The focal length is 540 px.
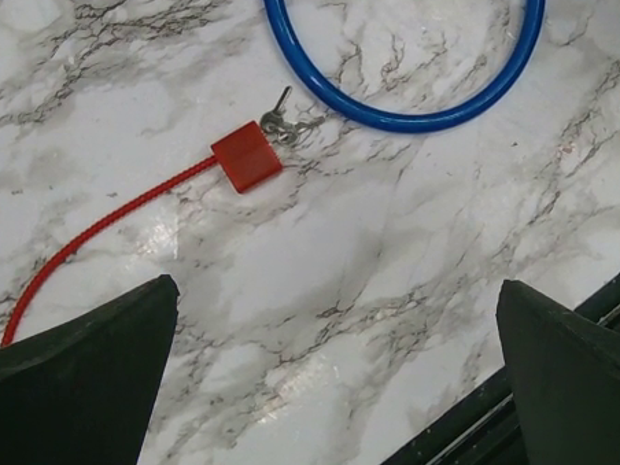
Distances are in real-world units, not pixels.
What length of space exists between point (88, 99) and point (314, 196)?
14.7 centimetres

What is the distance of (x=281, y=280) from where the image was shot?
34.0 centimetres

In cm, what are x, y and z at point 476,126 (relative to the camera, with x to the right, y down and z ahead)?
(10.8, -6.8, 33.9)

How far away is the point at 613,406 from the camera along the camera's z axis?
7.9 centimetres

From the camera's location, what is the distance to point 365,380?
34.6 cm

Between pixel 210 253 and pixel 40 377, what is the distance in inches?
9.71

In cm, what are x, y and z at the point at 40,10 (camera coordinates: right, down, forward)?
(-15.8, -13.1, 32.7)

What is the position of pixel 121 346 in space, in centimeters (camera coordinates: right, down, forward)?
(-4.1, 2.5, 12.1)

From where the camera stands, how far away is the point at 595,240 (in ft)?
1.14

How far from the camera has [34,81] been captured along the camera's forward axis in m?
0.33

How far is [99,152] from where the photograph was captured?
333mm

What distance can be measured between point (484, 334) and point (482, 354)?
0.01 m

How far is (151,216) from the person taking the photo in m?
0.34

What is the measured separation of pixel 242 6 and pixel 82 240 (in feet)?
0.56

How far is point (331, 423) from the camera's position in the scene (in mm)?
347

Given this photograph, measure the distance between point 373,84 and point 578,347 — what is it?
0.881 feet

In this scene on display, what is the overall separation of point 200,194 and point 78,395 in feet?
0.78

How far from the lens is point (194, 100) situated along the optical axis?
333 mm
